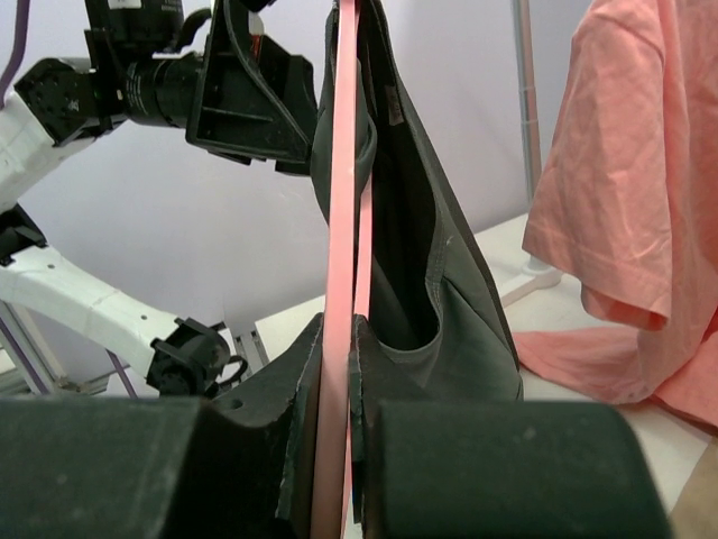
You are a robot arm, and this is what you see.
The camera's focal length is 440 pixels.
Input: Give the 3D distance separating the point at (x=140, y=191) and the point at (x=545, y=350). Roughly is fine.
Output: 669mm
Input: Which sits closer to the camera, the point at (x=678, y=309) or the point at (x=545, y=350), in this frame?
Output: The point at (x=678, y=309)
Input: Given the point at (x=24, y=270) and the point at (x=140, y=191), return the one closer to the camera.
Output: The point at (x=24, y=270)
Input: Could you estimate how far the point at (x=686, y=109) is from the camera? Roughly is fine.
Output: 302mm
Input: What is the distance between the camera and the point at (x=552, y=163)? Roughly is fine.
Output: 345mm
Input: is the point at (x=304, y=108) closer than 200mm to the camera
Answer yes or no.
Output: No
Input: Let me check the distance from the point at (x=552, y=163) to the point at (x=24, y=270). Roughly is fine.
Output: 544mm
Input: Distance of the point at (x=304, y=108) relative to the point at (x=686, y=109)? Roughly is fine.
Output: 282mm
